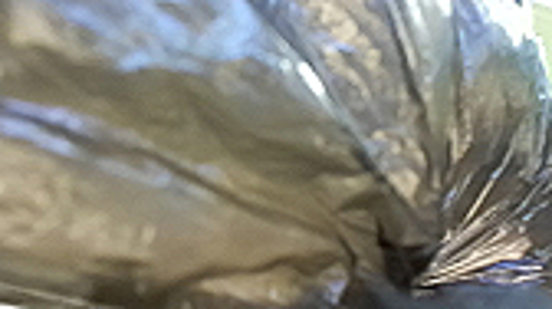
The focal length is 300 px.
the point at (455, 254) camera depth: 137 millimeters
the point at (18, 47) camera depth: 77 millimeters
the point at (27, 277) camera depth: 88 millimeters
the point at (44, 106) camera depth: 81 millimeters
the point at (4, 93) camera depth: 84 millimeters
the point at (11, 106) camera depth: 79 millimeters
